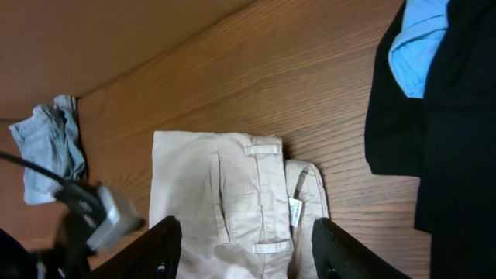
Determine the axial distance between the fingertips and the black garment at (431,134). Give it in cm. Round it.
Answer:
18
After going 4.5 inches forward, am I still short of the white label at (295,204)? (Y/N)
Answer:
Y.
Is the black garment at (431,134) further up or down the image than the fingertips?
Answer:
Up.
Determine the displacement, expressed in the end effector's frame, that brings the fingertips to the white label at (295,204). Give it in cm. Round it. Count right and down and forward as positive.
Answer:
(+7, +16, +21)
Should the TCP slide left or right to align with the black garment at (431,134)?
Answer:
right
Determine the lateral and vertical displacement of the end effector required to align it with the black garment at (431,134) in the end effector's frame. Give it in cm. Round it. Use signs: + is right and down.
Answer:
(+21, +4)
